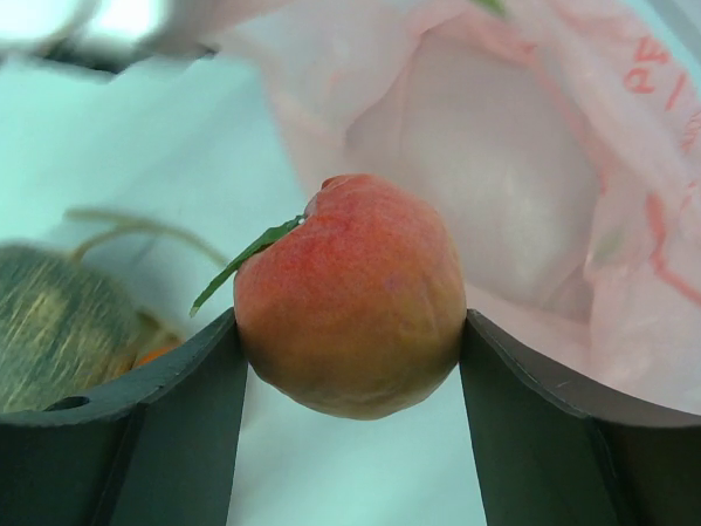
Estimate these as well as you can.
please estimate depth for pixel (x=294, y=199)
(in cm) 37.0 cm
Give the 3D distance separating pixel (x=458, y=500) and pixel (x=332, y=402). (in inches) 10.5 in
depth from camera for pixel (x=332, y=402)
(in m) 0.126 m
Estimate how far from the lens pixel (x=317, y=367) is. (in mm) 120 mm
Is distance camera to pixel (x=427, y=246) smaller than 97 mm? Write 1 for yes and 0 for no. 0
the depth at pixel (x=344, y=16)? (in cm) 39.3 cm
